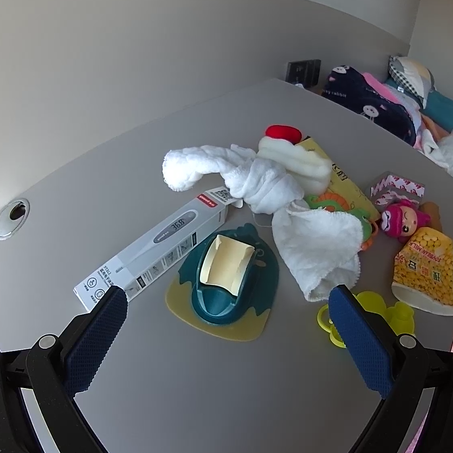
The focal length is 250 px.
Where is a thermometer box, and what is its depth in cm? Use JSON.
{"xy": [144, 260], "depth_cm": 17.2}
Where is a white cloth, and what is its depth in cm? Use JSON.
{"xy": [318, 244], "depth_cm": 18.7}
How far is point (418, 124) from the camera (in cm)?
80.6
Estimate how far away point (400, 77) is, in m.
1.185
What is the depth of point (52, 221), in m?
0.218
